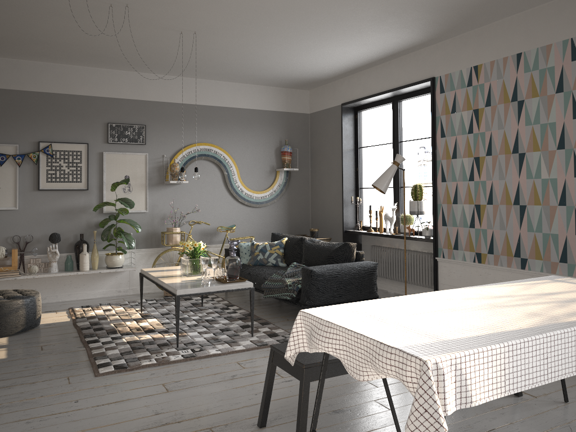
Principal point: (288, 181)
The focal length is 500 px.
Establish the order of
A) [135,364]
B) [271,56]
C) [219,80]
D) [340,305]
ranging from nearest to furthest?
[340,305] < [135,364] < [271,56] < [219,80]

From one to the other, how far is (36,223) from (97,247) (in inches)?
30.7

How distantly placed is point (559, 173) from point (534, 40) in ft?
4.08

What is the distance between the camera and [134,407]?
3091 mm

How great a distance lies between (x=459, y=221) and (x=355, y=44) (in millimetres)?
2268

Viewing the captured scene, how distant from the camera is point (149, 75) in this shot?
270 inches

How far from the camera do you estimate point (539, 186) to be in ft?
14.7

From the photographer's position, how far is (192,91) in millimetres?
7140

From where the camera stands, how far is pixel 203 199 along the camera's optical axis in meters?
7.18

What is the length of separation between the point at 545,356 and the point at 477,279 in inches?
135

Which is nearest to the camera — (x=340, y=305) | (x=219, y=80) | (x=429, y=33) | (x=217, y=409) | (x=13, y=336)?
(x=340, y=305)

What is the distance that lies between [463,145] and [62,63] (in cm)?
496

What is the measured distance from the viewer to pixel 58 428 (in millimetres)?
2811

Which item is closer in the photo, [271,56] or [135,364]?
[135,364]

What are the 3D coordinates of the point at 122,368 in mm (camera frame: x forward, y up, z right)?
(3715, -1394, -1237)

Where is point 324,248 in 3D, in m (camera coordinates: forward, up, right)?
(5.62, -0.75, 0.41)

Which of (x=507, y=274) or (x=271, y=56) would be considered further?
(x=271, y=56)

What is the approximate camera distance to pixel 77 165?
6.37 m

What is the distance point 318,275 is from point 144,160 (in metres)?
3.19

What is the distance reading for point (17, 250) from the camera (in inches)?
234

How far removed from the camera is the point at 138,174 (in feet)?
22.1

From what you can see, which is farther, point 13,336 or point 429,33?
point 429,33

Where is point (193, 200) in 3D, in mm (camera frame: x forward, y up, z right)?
(7107, -265, -1345)
